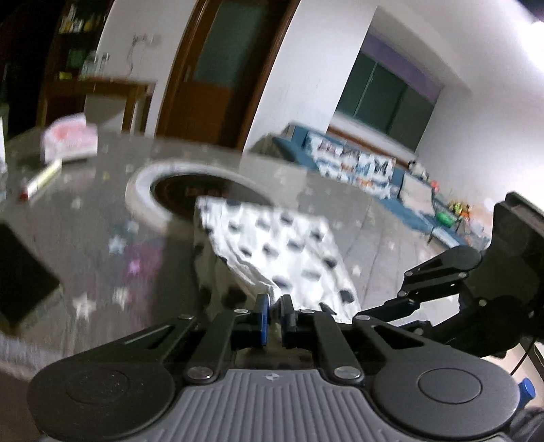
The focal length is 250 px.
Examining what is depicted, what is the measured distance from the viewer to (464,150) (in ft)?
8.572

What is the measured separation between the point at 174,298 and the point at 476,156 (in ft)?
12.437

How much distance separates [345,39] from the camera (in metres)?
1.854

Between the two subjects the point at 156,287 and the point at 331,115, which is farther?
the point at 331,115

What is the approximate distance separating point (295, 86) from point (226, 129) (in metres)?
0.834

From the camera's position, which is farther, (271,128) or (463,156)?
(463,156)

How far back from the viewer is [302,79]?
2.067m

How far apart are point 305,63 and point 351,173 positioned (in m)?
1.215

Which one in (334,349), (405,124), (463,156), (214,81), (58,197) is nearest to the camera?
(334,349)

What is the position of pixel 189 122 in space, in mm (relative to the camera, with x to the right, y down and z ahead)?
(-840, -1183, 2279)

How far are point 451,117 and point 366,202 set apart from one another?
357.5 centimetres

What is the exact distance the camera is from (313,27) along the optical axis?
5.687ft

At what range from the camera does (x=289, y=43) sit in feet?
5.951

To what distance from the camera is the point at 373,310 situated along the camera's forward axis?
20.3 centimetres

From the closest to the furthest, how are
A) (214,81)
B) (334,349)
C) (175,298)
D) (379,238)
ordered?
(334,349) < (175,298) < (379,238) < (214,81)

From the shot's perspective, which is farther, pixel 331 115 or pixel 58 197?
pixel 331 115

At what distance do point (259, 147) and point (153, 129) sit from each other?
3.521 ft

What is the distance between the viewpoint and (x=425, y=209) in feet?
9.036

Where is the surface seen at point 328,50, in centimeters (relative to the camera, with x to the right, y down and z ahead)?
(55.5, -183.6, 191.4)

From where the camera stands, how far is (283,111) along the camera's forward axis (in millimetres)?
2236

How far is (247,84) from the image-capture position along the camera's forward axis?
220.2cm

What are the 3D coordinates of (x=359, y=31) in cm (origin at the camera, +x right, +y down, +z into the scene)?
(89.6, -212.0, 179.7)

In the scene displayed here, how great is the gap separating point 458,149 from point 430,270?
378.3 cm
